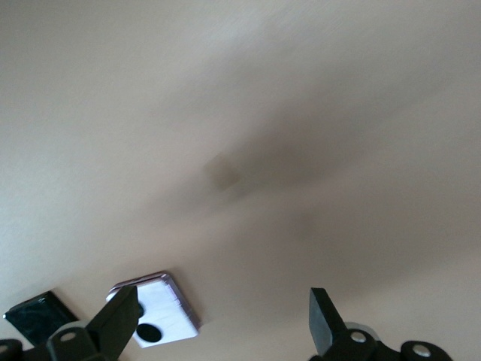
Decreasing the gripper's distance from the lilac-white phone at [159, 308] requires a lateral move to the left.
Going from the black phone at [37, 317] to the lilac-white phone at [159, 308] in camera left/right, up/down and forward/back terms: 15.2 centimetres right, 2.3 centimetres up and 2.9 centimetres back.
